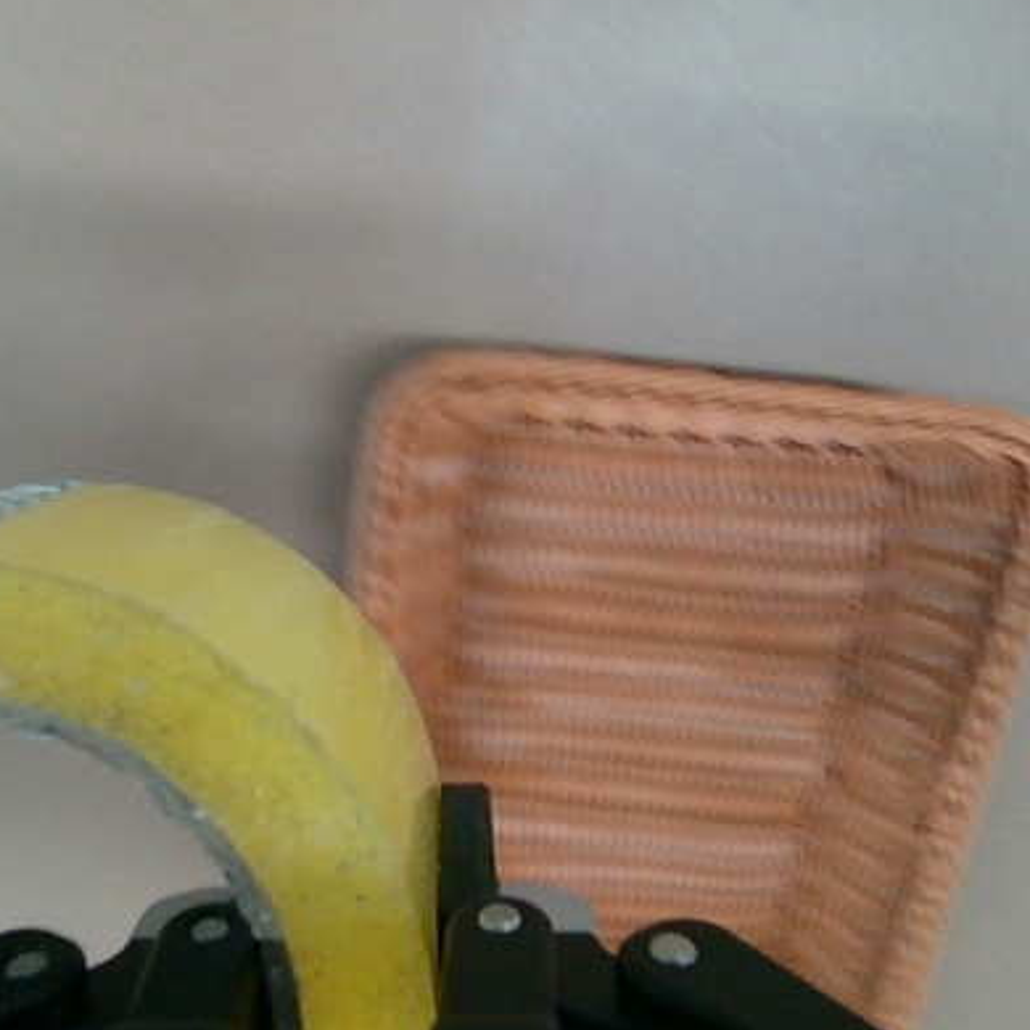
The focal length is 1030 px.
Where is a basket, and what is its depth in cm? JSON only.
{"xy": [714, 616], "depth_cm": 42.7}
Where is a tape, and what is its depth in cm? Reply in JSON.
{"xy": [128, 621], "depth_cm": 10.2}
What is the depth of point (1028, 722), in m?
0.44
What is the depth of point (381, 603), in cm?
37.7
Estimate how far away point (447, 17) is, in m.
0.36
